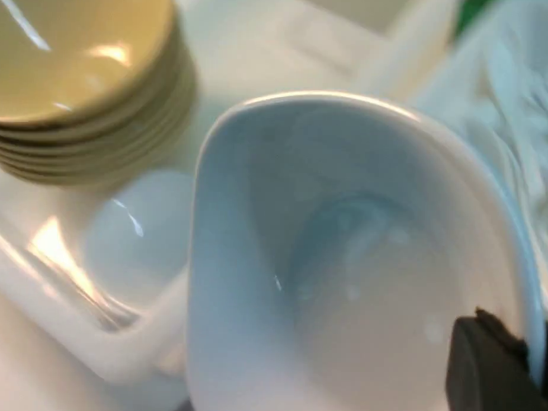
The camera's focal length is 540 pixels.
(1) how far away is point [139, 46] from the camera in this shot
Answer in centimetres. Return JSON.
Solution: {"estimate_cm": 48.8}
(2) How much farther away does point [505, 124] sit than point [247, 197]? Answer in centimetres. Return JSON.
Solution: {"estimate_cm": 28.0}
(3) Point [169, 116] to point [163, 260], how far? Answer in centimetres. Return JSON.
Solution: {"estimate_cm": 12.6}
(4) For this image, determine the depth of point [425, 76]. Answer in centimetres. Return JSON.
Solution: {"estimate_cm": 46.0}
